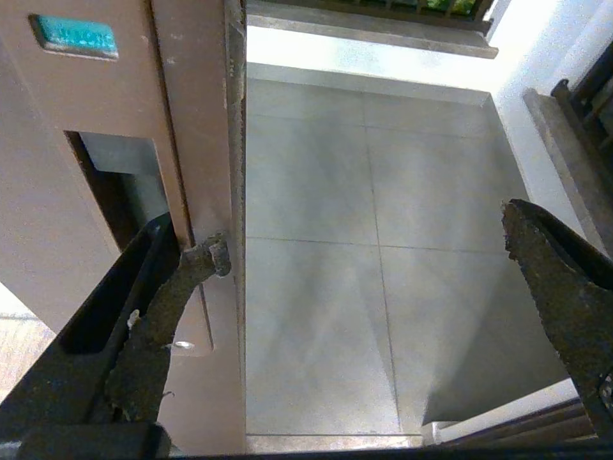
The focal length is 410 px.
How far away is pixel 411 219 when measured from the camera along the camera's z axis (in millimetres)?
1400

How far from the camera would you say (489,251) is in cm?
136.3

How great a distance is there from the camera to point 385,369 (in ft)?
3.720

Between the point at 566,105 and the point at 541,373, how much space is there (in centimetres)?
92.5

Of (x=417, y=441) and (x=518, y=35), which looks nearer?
(x=417, y=441)

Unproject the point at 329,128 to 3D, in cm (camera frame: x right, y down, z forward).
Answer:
(8.6, -39.2, 157.7)

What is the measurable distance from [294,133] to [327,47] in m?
0.404

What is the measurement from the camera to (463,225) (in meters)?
1.408

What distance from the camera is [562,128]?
54.56 inches

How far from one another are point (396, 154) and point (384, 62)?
0.451m

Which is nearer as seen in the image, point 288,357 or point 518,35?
point 288,357

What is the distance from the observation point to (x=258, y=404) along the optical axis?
1.060 m

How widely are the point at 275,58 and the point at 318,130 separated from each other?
0.380 m

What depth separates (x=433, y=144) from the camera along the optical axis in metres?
1.595

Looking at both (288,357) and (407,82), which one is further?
(407,82)

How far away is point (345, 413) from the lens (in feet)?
3.505

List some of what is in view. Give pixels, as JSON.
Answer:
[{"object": "small teal label", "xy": [75, 36]}, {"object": "recessed slot handle", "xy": [114, 186]}]

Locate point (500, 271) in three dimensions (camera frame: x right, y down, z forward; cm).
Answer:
(64.0, 13.8, 132.5)
